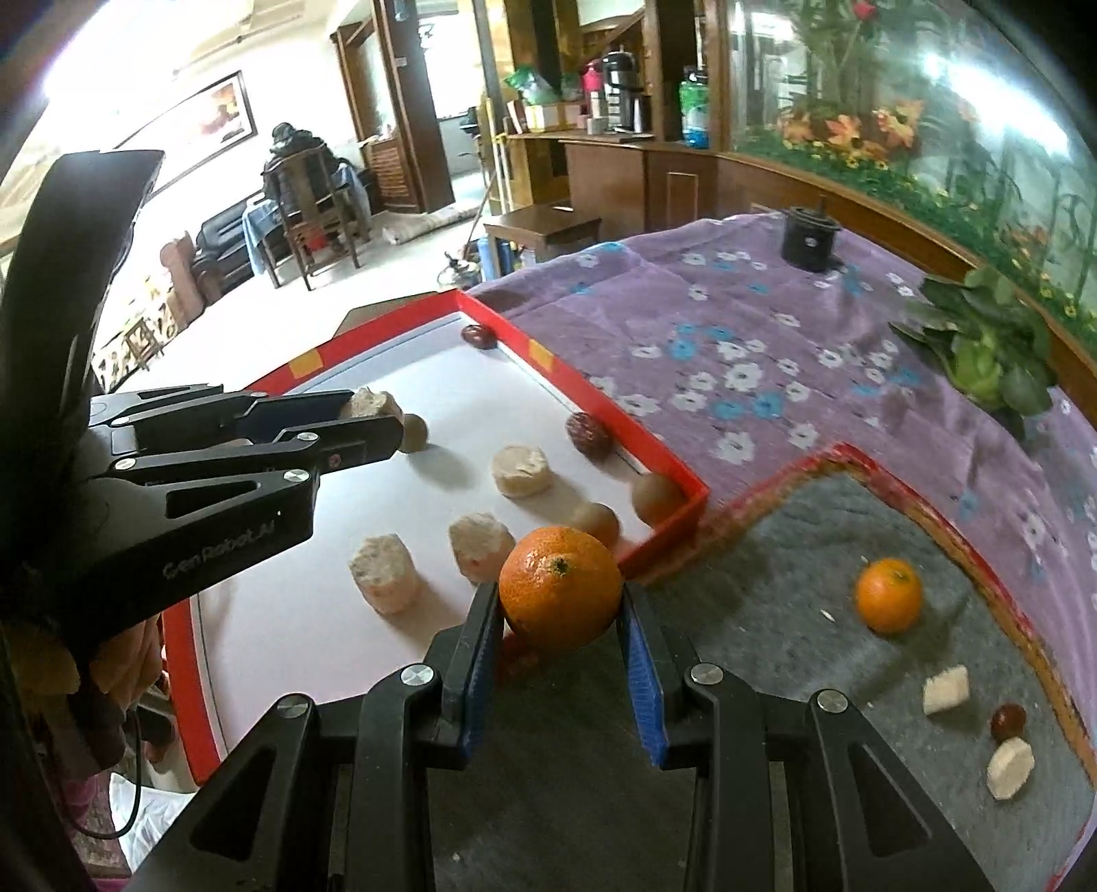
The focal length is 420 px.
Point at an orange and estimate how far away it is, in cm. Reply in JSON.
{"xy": [559, 587], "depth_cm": 10.3}
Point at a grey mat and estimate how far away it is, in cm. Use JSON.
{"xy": [789, 660], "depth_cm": 14.4}
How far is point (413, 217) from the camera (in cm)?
284.0
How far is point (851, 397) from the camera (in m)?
0.233
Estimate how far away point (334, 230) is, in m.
2.412
